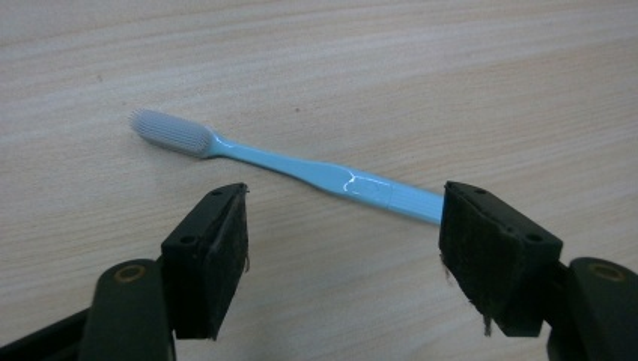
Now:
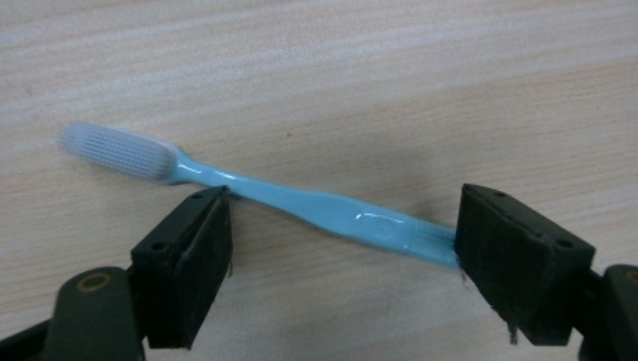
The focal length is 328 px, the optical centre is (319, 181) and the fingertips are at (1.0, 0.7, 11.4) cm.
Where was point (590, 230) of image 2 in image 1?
[521, 180]
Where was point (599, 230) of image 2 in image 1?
[526, 180]
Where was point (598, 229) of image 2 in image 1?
[525, 179]
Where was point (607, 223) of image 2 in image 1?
[533, 174]
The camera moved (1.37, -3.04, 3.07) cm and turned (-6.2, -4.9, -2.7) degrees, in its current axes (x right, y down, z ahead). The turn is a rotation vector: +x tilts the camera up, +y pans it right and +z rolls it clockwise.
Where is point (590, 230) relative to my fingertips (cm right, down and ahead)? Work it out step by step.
In image 1: (521, 180)
Lens distortion: small
With the camera's turn undone = (521, 180) rotated by (6.2, 4.9, 2.7) degrees = (564, 154)
Shift in y = 154 - 230 = -76 px
Pixels from centre = 154 - 181 = -27 px
Depth = (focal length * move down - pixels from centre * move ahead) / shift = (328 * (-3.04) - (-27) * 3.07) / (-76) = (-997.12 - (-82.89)) / (-76) = -914.23 / (-76) = 12.0 cm
Right of the camera ~ 10.1 cm
Down from the camera ~ 1.8 cm
Offset = (right, down, depth) - fingertips = (10.1, 1.8, 12.0) - (1.0, 0.7, 11.4) = (9.1, 1.1, 0.6) cm
Between the fingers? no
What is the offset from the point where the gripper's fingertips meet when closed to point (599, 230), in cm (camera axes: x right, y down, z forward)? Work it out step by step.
In image 1: (526, 180)
Lens distortion: small
With the camera's turn undone = (526, 180) rotated by (6.2, 4.9, 2.7) degrees = (569, 154)
Shift in y = 154 - 230 = -76 px
Pixels from centre = 154 - 181 = -27 px
Depth = (focal length * move down - pixels from centre * move ahead) / shift = (328 * (-3.04) - (-27) * 3.07) / (-76) = (-997.12 - (-82.89)) / (-76) = -914.23 / (-76) = 12.0 cm
Right of the camera ~ 10.4 cm
Down from the camera ~ 1.8 cm
Offset = (right, down, depth) - fingertips = (10.4, 1.8, 12.0) - (1.0, 0.7, 11.4) = (9.4, 1.1, 0.6) cm
Between the fingers? no
